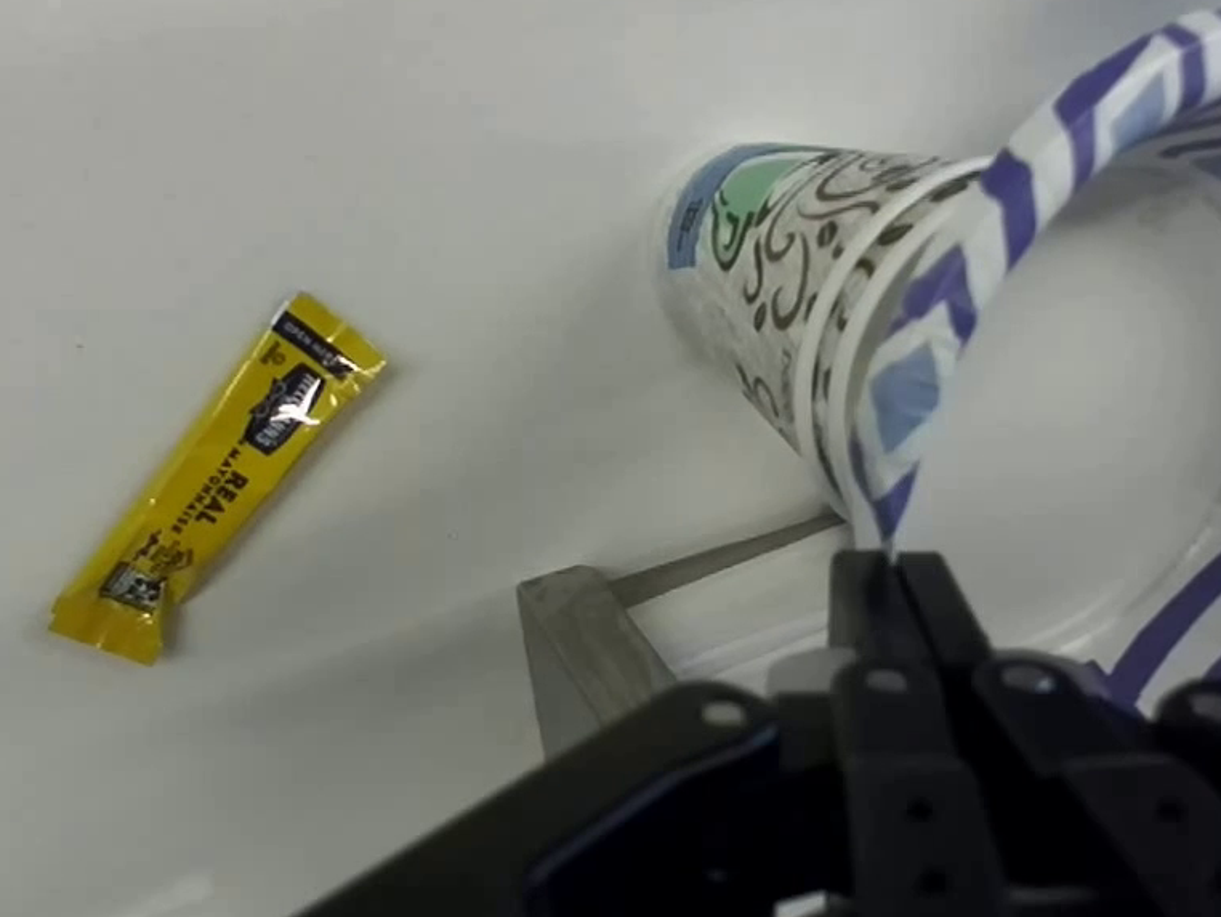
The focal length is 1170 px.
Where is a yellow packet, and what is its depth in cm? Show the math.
Location: (210, 484)
Opposite edges: (91, 644), (345, 322)
Span in the image = sqrt((345 - 91)**2 + (644 - 322)**2) = 410 px
True span ~ 10.9 cm
Distance = focal length * true span / span in the image = 1170 * 10.9 / 410 = 31.1 cm
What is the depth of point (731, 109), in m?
0.328
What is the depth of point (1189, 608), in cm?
25.7
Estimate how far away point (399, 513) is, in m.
0.337
